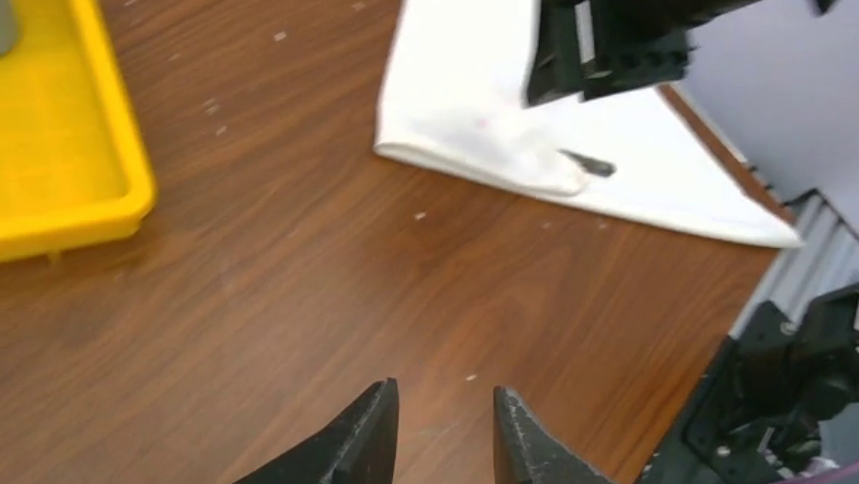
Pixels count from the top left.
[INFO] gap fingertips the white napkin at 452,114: 41.5 centimetres
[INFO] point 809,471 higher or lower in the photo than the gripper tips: Lower
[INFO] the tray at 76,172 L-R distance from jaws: Left by 26.2 centimetres
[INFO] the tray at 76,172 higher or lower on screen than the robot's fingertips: Higher
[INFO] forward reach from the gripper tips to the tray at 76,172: 24.1 centimetres
